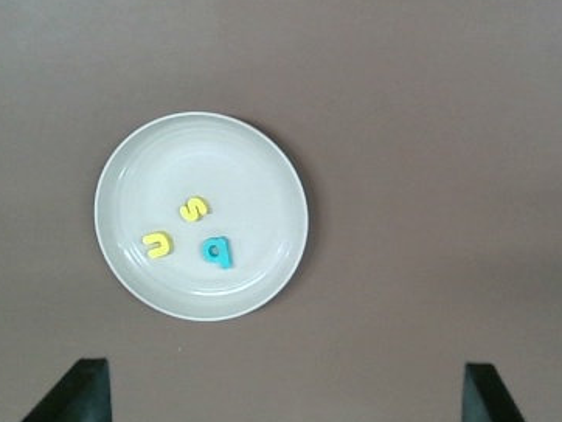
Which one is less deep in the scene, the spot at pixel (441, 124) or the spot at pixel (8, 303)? Pretty sure it's the spot at pixel (441, 124).
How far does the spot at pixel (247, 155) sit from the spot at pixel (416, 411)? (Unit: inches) Around 12.0 inches, point to point.
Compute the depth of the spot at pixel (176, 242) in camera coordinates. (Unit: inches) 23.3 inches, roughly.
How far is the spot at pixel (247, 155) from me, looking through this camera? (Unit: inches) 22.0 inches.
